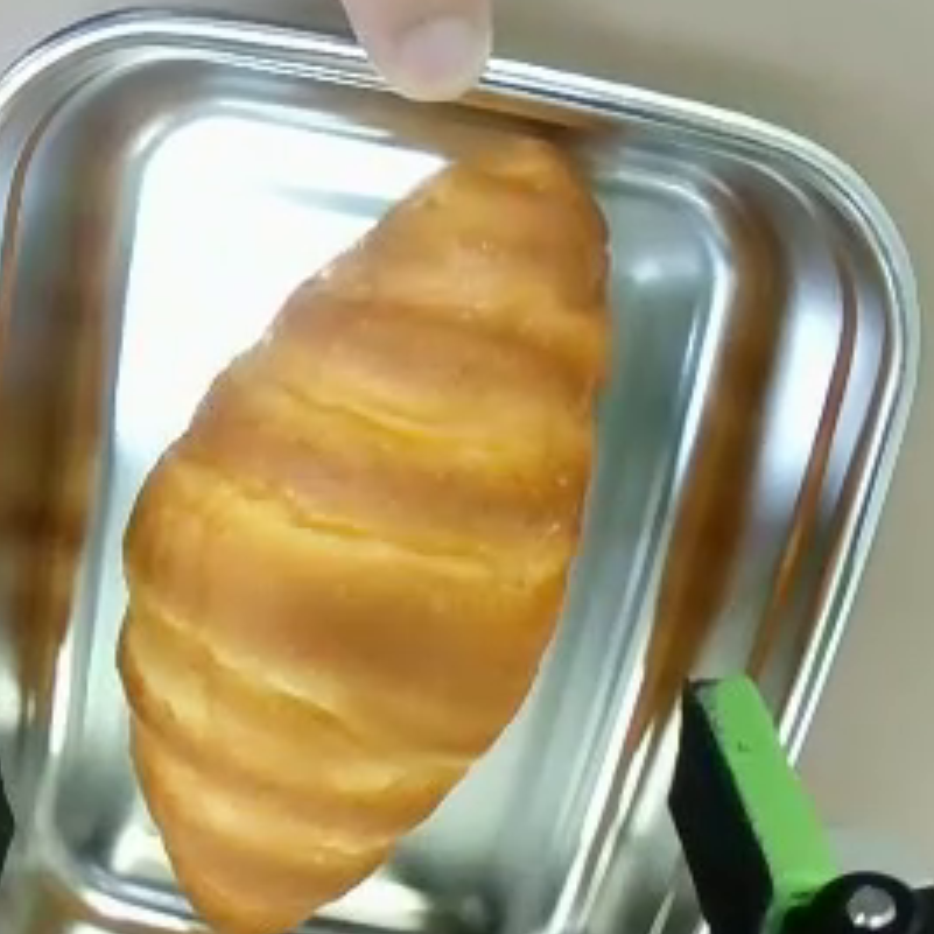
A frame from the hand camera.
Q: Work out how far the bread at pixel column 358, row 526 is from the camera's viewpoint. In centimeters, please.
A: 16.0
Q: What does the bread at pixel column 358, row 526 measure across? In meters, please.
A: 0.059
